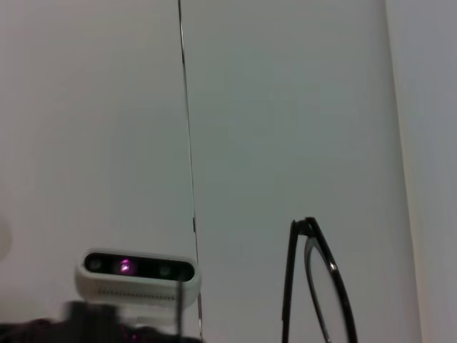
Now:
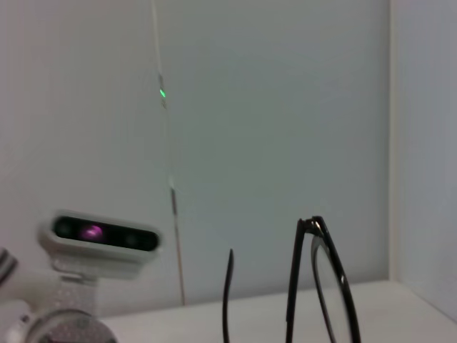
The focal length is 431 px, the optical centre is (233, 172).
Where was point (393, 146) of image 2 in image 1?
[418, 248]
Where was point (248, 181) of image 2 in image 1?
[275, 285]
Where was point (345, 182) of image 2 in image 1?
[374, 286]
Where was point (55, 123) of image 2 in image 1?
[90, 227]
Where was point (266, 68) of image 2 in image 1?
[288, 174]
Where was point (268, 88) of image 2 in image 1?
[291, 192]
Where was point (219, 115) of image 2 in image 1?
[245, 217]
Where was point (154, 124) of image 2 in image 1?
[183, 227]
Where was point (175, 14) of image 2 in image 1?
[205, 128]
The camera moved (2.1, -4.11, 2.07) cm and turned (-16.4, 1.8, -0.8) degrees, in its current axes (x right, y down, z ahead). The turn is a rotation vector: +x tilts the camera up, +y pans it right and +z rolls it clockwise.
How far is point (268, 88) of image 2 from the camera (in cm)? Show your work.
Same point in image 1: (291, 192)
Lens distortion: small
Without the rotation = (291, 192) rotated by (16.4, -1.8, 0.8) degrees = (279, 67)
Parallax in y = 67 − 88 = -21 px
Pixels from centre = 67 − 172 = -105 px
Depth = (focal length × move down − pixels from centre × move ahead) ÷ parallax = (431 × (-4.11) − (-105) × 2.07) ÷ (-21) = (-1771.41 − (-217.35)) ÷ (-21) = -1554.06 ÷ (-21) = 74.0 cm
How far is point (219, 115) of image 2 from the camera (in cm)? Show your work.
Same point in image 1: (245, 217)
Lens distortion: small
Without the rotation = (245, 217) rotated by (16.4, -1.8, 0.8) degrees = (232, 93)
Parallax in y = 93 − 115 = -22 px
Pixels from centre = 93 − 172 = -79 px
Depth = (focal length × move down − pixels from centre × move ahead) ÷ parallax = (431 × (-4.11) − (-79) × 2.07) ÷ (-22) = (-1771.41 − (-163.53)) ÷ (-22) = -1607.88 ÷ (-22) = 73.1 cm
